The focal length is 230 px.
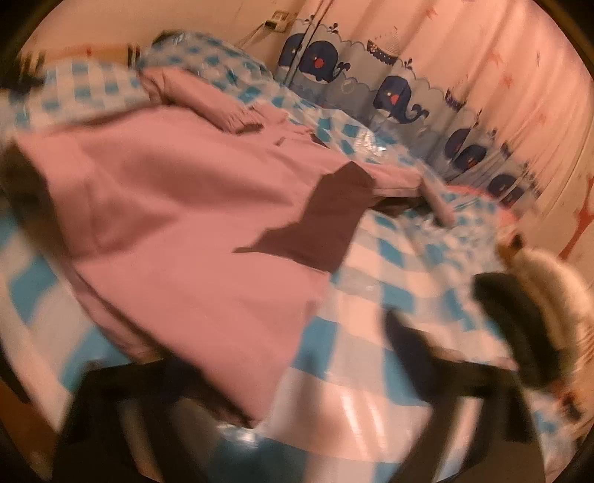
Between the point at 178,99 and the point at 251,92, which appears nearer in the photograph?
the point at 178,99

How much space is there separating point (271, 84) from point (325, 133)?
31.9cm

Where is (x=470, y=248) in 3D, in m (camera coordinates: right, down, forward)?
(0.571, 0.003, 0.607)

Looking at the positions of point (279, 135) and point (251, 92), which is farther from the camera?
point (251, 92)

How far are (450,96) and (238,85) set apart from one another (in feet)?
3.058

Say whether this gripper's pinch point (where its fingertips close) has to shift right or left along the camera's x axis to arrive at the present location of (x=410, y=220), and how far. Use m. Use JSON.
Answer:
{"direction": "right", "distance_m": 0.248}

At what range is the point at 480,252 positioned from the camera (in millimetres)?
632

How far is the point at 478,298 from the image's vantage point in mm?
313

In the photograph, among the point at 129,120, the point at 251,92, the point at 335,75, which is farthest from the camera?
the point at 335,75

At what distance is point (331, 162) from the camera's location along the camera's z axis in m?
0.370

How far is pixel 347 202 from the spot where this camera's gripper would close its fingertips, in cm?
20.6

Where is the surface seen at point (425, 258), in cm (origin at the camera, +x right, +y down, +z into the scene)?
(21.3, 1.9, 34.4)

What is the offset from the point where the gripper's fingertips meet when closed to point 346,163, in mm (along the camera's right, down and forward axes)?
(84, -187, 258)

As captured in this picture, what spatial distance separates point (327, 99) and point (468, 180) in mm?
854

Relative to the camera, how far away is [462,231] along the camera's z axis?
0.678 m

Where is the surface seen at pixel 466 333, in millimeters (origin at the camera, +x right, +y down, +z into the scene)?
(220, 114, 226)

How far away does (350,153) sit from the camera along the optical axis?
25.15 inches

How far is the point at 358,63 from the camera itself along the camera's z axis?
778mm

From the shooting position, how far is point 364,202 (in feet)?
1.030

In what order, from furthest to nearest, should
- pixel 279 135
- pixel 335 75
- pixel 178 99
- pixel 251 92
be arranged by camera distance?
1. pixel 335 75
2. pixel 251 92
3. pixel 279 135
4. pixel 178 99

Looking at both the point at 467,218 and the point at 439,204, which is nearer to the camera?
the point at 439,204

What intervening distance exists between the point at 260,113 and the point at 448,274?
0.587 metres

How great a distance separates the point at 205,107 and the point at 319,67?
2.621 ft

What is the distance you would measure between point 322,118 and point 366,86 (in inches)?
16.10

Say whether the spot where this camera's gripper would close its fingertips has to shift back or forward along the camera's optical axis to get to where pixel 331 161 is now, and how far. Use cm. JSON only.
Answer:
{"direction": "forward", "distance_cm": 24.2}

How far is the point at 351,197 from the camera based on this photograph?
1.024 feet

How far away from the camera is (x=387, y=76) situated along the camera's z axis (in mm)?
754
